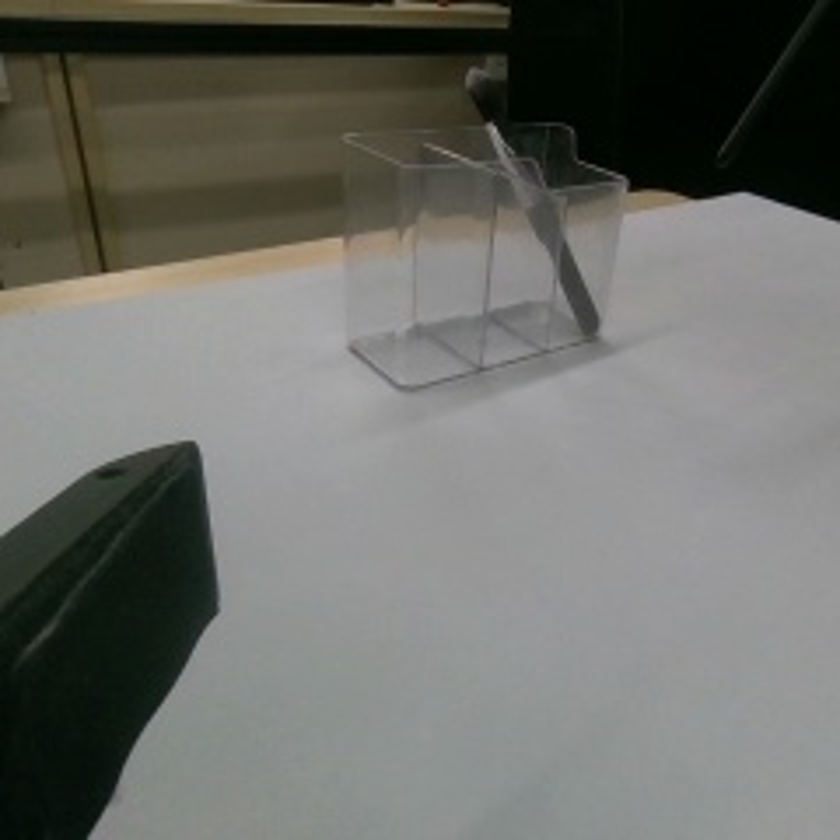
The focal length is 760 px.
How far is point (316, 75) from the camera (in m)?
1.506
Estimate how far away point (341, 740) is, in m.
0.191
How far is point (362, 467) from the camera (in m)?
0.293
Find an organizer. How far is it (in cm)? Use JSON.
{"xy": [481, 215], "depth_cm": 32.1}
